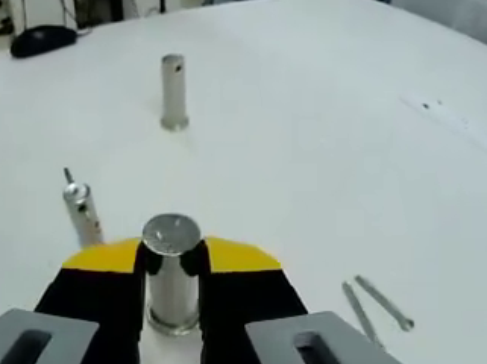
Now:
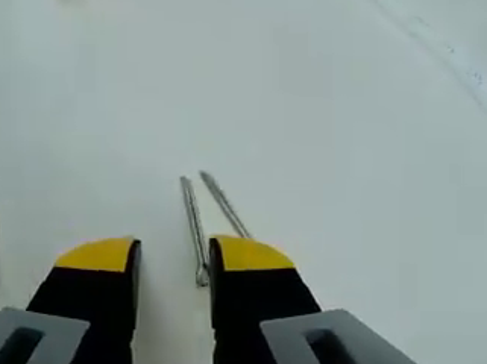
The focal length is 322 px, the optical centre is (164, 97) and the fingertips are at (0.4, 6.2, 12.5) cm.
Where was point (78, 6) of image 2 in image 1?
[193, 143]
